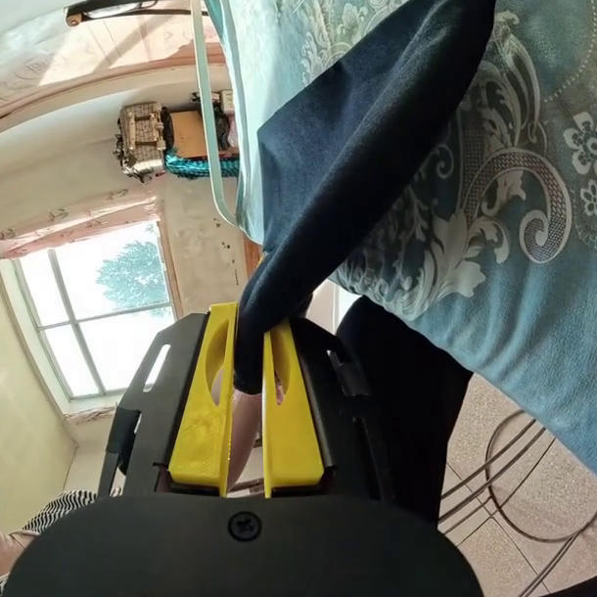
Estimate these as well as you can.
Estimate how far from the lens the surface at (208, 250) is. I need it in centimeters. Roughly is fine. 347 cm
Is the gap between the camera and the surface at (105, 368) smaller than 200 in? yes
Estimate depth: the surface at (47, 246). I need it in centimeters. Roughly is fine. 255 cm
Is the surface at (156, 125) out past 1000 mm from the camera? yes
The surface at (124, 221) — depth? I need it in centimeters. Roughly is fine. 288 cm
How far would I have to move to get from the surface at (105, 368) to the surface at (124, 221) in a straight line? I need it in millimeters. 2449 mm
